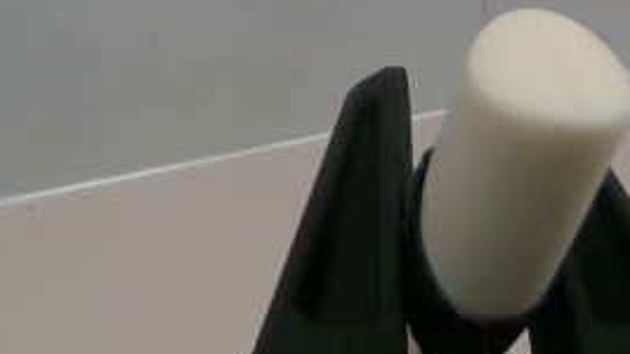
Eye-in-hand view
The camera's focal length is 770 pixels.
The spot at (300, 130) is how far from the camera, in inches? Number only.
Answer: 27.4
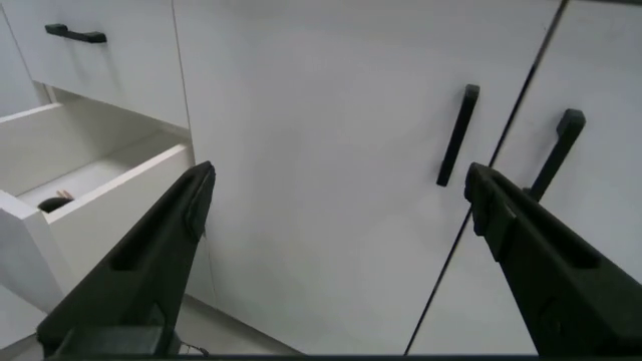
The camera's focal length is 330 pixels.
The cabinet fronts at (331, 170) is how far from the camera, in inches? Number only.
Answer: 15.6
